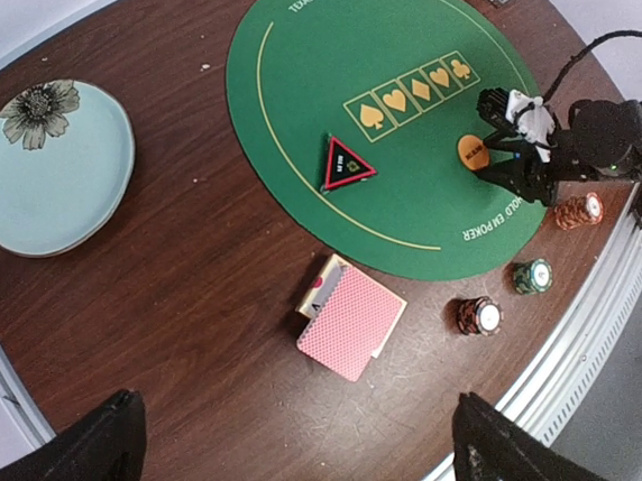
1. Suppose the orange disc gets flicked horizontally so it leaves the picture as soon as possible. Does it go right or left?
right
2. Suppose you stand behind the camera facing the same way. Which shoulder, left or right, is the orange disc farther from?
left
